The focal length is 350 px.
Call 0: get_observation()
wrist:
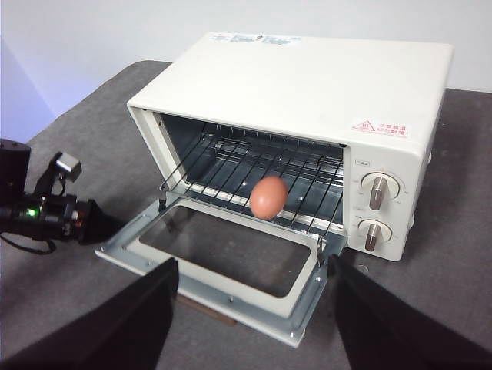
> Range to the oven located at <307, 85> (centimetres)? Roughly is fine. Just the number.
40
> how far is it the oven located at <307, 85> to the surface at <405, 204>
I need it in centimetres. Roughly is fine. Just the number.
17
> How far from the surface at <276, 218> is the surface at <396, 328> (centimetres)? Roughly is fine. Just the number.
42
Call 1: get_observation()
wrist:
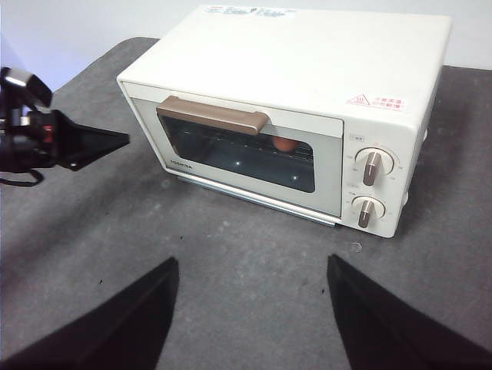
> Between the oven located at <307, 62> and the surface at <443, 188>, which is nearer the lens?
oven located at <307, 62>
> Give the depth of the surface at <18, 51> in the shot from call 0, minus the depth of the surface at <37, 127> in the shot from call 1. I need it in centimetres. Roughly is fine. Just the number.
88
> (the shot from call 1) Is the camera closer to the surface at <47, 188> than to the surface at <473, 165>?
No.
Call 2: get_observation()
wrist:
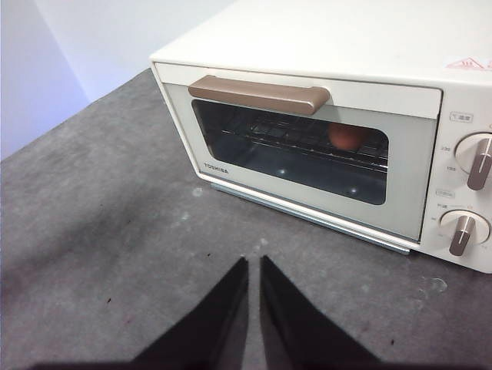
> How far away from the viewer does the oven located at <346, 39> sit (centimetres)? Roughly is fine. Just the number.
30
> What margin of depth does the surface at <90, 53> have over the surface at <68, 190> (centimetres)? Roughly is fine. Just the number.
63
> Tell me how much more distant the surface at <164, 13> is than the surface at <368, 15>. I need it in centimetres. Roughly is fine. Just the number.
60
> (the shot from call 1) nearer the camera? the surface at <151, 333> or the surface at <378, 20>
surface at <151, 333>
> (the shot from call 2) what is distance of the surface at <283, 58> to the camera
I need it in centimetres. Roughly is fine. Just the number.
30
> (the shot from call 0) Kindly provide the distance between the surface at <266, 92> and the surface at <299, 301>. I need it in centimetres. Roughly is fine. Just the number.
24
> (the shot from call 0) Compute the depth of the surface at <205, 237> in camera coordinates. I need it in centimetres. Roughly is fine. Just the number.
53
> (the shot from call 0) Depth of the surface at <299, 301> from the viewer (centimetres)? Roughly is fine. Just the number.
38
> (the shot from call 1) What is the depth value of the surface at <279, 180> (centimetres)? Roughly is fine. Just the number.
46
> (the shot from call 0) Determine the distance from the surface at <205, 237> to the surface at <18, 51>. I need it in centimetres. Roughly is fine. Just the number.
123
